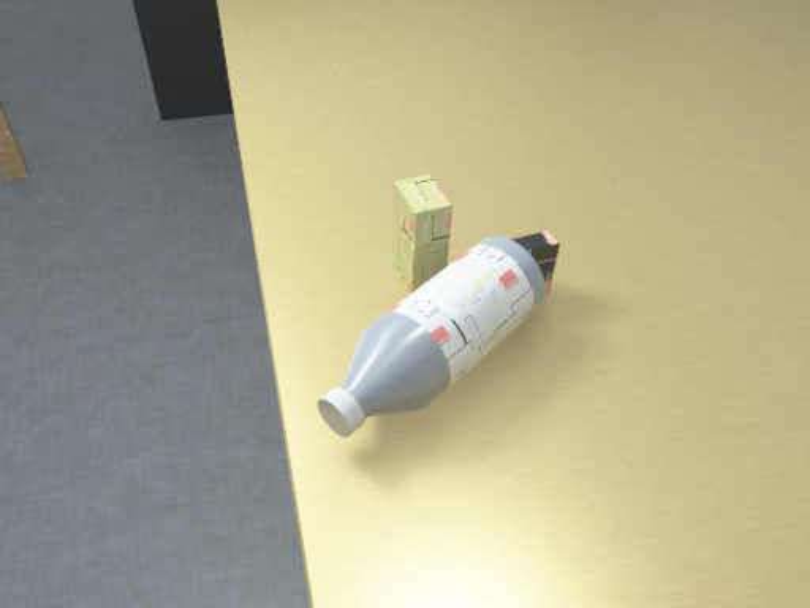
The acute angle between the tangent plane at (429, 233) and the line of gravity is 0°.
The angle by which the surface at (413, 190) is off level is 1°.
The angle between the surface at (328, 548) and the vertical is 90°.
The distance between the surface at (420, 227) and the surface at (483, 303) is 3.2 inches.
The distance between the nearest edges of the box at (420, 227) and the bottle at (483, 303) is 0.5 inches.
